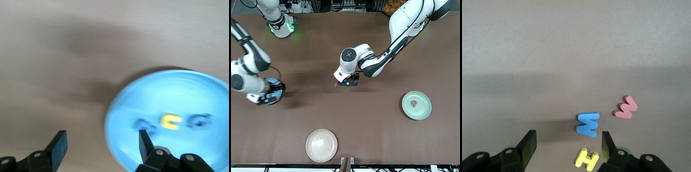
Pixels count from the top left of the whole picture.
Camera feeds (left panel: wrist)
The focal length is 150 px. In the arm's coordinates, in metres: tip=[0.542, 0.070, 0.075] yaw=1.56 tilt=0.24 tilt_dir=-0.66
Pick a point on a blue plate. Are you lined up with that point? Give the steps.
Blue plate: pixel (170, 102)
Where the gripper would land: (110, 108)
Error right in the image ≈ 0.088 m
Error up in the image ≈ 0.005 m
Image right, in the arm's axes = (cos(yaw), sin(yaw)) = (cos(1.56), sin(1.56)) = (0.011, 1.000)
Image up, in the arm's axes = (-sin(yaw), cos(yaw)) = (-1.000, 0.011)
Move = error right × image right + error up × image up = 0.088 × (0.011, 1.000) + 0.005 × (-1.000, 0.011) = (-0.004, 0.088) m
Goal = tip + move = (0.542, 0.070) + (-0.004, 0.088) = (0.538, 0.158) m
Distance to move = √((-0.004)² + 0.088²) = 0.088 m
Lined up (within 0.02 m)? 0.088 ≥ 0.02, so no
